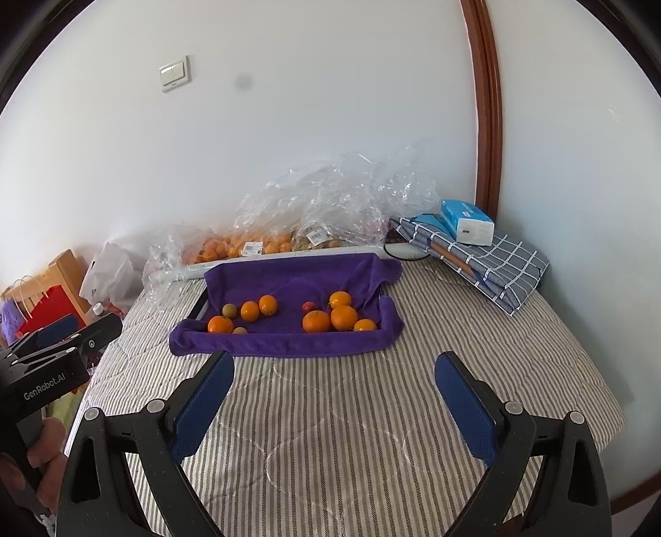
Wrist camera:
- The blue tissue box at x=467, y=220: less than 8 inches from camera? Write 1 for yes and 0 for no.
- 0
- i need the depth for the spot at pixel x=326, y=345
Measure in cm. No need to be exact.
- 34 centimeters.
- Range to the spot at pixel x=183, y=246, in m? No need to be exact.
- 0.52 meters.
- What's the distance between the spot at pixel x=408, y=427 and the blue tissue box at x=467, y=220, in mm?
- 407 millimeters.
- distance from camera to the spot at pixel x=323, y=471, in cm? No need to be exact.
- 21 centimeters.
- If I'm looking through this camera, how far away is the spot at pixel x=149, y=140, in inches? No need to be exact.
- 20 inches.
